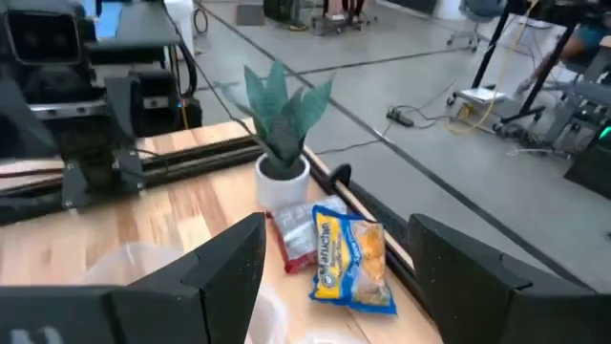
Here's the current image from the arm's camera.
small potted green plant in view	1.
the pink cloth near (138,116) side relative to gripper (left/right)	Can't see any pink cloth.
